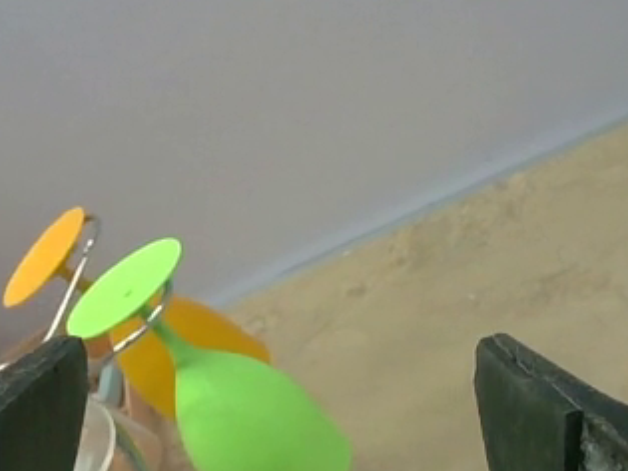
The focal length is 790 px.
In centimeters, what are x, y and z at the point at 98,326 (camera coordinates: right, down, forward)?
(-10.9, 4.6, 39.1)

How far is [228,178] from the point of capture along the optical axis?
2.845 ft

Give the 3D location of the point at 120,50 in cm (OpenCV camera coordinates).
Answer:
(-19.0, -18.0, 76.7)

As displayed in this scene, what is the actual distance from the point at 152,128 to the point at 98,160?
2.89 inches

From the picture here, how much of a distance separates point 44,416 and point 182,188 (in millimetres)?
761

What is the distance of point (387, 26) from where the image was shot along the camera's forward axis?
30.31 inches

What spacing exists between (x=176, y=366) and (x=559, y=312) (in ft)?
1.261

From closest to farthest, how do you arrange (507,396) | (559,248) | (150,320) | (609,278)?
(507,396)
(150,320)
(609,278)
(559,248)

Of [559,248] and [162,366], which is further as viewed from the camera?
[559,248]

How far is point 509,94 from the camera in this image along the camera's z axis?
2.702 feet

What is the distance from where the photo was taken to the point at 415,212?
34.62 inches

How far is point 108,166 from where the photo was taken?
2.785 feet

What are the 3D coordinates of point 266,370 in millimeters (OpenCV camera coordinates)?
(-28, 77, 446)

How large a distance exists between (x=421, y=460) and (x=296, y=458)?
0.252 metres

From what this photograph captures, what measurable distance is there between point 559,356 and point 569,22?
334 millimetres

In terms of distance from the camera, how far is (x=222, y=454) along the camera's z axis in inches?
16.58

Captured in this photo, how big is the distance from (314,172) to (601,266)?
0.320 meters

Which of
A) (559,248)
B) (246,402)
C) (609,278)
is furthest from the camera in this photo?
(559,248)

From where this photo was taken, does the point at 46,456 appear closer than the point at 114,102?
Yes

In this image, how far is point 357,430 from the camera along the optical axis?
0.709 meters

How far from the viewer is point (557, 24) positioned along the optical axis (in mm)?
779

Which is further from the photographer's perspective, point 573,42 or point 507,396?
point 573,42

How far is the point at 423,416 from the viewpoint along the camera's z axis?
68.4 cm
